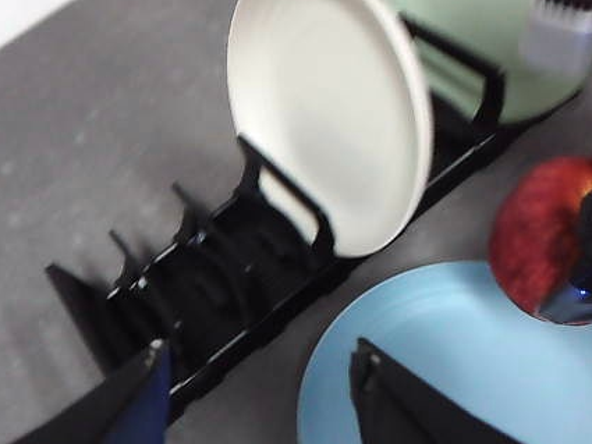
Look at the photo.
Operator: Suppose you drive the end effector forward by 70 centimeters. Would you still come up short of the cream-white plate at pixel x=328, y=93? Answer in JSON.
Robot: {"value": false}
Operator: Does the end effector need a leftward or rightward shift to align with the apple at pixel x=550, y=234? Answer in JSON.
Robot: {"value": "right"}
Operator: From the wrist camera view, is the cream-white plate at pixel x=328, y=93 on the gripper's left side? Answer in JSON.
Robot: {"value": false}
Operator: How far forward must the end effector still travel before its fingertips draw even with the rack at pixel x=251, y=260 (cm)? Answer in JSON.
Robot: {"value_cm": 33.2}
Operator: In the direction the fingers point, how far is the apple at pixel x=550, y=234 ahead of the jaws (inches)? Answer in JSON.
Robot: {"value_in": 6.5}
